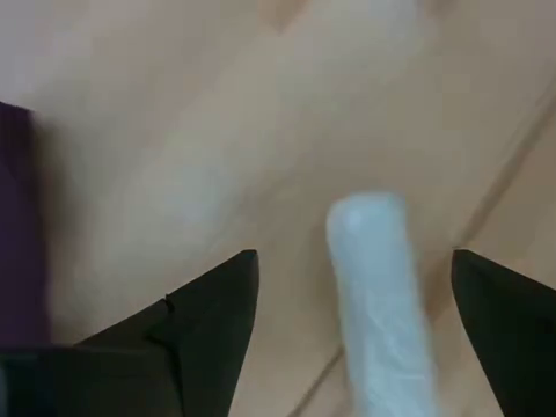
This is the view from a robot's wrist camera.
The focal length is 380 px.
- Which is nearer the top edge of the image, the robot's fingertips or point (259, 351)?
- the robot's fingertips
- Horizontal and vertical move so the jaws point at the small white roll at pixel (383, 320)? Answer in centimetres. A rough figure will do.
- right 1 cm / down 3 cm
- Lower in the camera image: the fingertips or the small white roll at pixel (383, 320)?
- the small white roll at pixel (383, 320)
